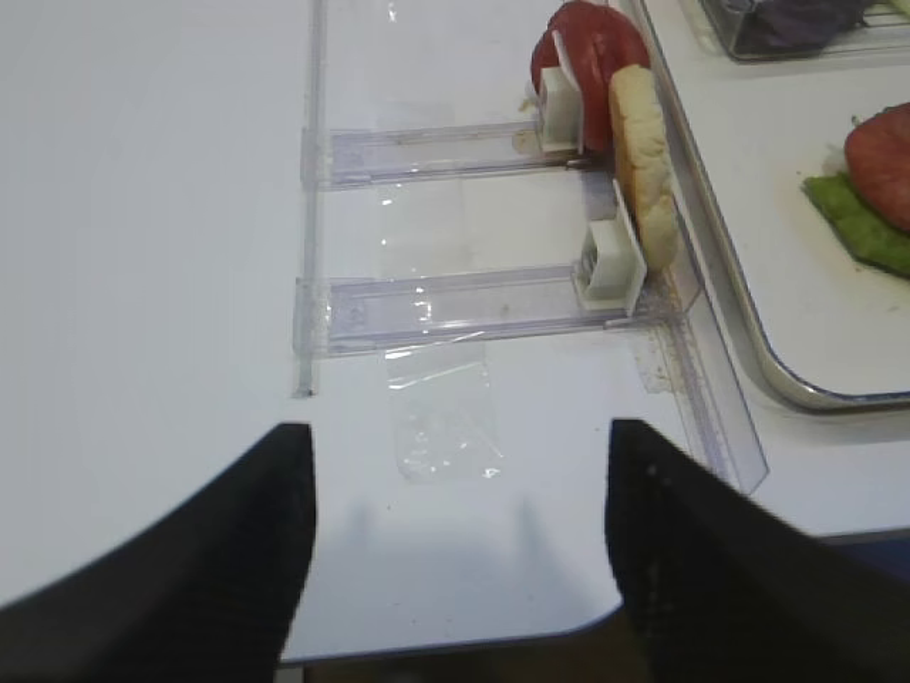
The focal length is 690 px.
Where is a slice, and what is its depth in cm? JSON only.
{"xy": [636, 117], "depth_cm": 27.5}
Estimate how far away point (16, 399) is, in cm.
30.5
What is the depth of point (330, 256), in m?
0.344
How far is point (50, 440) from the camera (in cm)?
29.4
